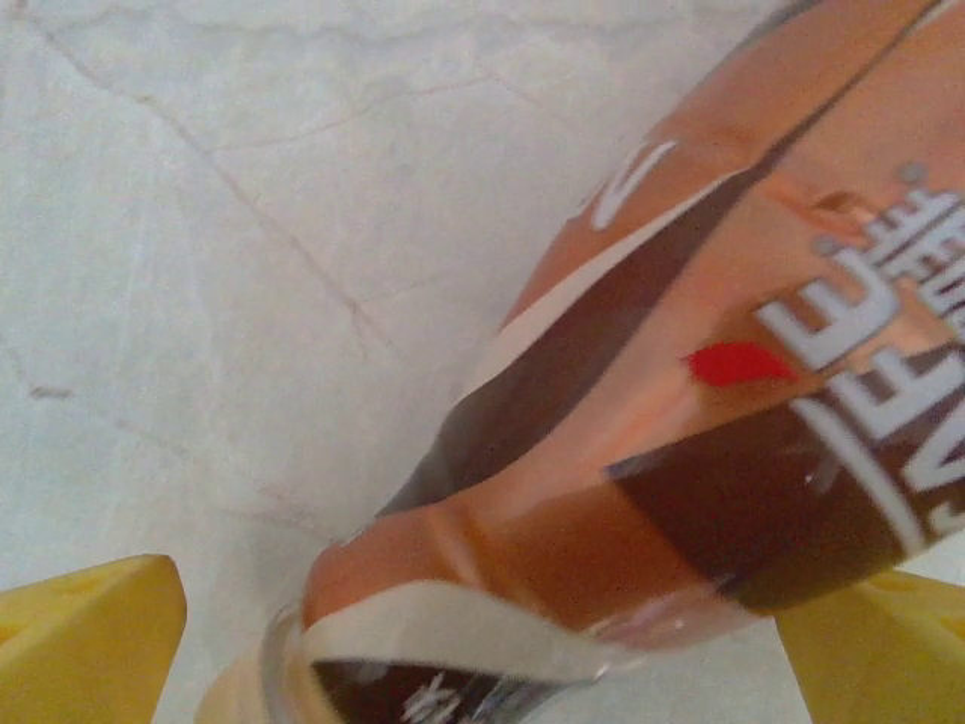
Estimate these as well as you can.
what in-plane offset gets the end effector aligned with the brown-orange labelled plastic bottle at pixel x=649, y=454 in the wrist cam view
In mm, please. 16 to the right, 40 up
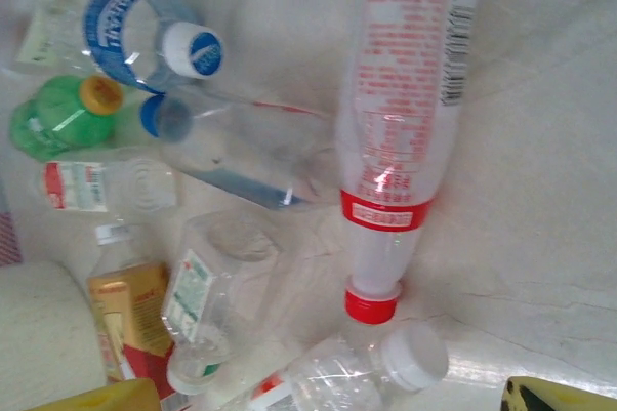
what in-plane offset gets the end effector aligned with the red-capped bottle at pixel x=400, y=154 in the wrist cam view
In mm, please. 30 to the right, 34 up
